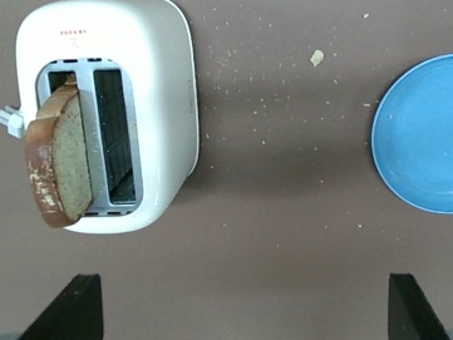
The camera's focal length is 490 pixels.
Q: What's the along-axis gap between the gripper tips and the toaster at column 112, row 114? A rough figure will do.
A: It's 12 in.
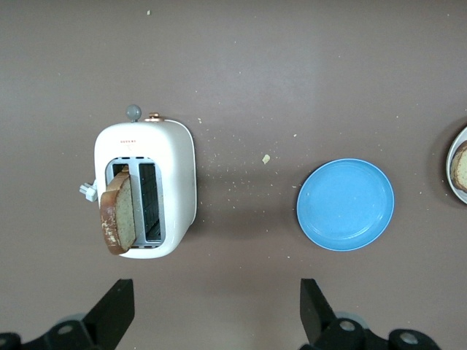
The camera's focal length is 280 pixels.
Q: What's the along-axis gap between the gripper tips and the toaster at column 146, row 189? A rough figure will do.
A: It's 12 in.
